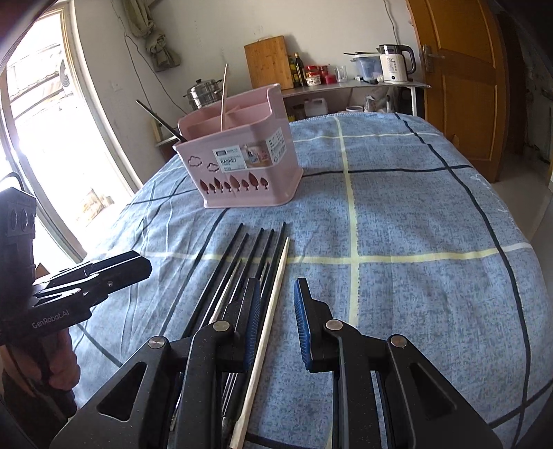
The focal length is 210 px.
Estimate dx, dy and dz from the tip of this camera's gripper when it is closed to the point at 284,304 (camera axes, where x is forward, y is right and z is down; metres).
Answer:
(0.037, 0.006, 0.023)

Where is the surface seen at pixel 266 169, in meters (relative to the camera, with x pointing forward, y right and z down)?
(0.242, -0.010, -0.073)

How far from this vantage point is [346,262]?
0.178 meters

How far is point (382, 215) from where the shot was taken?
202 mm

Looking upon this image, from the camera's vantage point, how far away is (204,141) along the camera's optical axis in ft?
0.766

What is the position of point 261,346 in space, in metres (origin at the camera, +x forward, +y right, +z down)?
(0.142, -0.010, 0.085)

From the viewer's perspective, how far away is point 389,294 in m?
0.143

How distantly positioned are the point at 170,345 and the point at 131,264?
0.099 meters

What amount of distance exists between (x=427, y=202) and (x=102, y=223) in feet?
11.641

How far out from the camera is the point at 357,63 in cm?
96.0

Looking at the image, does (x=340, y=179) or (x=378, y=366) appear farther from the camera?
(x=340, y=179)

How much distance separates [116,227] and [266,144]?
404 mm

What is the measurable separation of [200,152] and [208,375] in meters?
0.256

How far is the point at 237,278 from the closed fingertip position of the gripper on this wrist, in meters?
0.081

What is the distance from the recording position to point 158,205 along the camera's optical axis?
14.82 inches

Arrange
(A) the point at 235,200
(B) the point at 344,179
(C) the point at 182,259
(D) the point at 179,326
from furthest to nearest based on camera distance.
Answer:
(A) the point at 235,200, (B) the point at 344,179, (C) the point at 182,259, (D) the point at 179,326

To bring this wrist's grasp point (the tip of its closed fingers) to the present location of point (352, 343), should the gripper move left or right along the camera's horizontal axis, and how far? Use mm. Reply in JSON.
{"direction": "right", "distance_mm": 27}

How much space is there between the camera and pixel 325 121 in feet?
1.540

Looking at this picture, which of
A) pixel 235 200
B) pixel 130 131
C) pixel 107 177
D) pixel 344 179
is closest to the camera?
pixel 344 179

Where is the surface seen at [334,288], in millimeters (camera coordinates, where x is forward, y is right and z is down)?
(164, 48, 46)

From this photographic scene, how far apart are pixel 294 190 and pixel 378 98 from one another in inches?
51.85

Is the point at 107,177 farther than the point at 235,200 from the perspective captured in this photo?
Yes

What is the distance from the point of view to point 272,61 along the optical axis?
3.782 feet

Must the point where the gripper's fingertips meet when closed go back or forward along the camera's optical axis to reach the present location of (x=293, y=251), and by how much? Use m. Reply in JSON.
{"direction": "forward", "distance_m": 0.075}

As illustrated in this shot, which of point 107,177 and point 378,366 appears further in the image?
point 107,177

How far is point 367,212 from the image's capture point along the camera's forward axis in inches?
8.30

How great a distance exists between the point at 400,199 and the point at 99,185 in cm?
408.4
